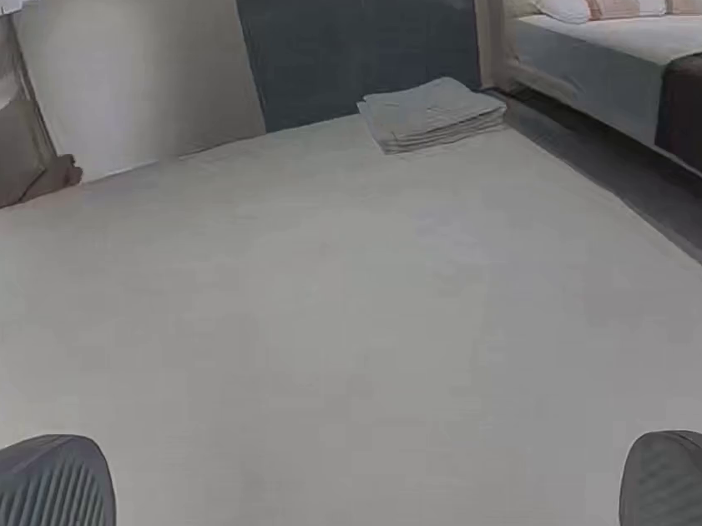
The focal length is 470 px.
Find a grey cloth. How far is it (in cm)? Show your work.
Position in the image: (441, 112)
Edge pixels: (369, 127), (497, 97)
Size in the image = √((497 - 369)² + (127 - 97)²) = 131 px
Actual size ≈ 32.2 cm
Distance from the camera = focal length × actual size / size in the image = 470 × 32.2 / 131 = 115.5 cm
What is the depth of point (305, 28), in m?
2.648
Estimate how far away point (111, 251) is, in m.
0.853
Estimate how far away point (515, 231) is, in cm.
71.4
